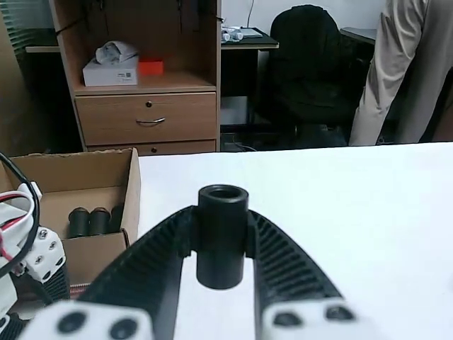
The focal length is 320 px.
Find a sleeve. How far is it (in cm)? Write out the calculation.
Position in the image: (222, 213)
Endpoints: (200, 236), (247, 237)
Apparent size = √((247 − 200)² + (237 − 236)²) = 47 px
Actual size ≈ 1.9 cm
Depth = focal length × actual size / apparent size = 320 × 1.9 / 47 = 12.9 cm
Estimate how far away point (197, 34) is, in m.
1.096
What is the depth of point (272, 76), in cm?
138.0
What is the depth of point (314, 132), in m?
1.568
